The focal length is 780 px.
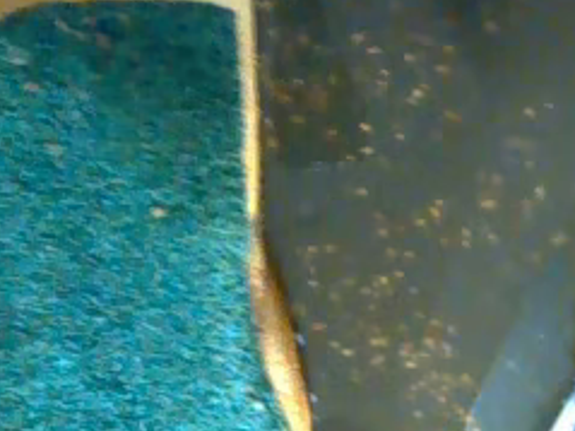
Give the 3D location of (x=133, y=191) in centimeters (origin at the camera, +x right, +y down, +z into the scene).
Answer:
(-2.0, -0.3, 10.0)

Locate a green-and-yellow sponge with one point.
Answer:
(83,229)

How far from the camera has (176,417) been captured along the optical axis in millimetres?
116

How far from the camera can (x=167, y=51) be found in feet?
0.308

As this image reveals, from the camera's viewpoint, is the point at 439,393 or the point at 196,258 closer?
the point at 196,258

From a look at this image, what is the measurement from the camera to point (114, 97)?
9.5 centimetres

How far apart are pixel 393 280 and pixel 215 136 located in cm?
6.4

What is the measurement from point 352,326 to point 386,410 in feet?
0.075

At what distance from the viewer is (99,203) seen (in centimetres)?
10.0

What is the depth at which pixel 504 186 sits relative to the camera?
0.147 m

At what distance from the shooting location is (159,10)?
9.2 centimetres

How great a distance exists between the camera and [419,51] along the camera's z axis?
131mm

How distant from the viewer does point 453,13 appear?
0.129 meters

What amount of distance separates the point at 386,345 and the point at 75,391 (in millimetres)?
67

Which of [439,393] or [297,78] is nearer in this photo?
[297,78]

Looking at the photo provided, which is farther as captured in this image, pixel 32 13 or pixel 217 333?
pixel 217 333

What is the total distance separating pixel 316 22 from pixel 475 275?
0.198 feet

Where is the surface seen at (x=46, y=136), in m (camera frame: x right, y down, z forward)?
(-0.030, -0.010, 0.095)
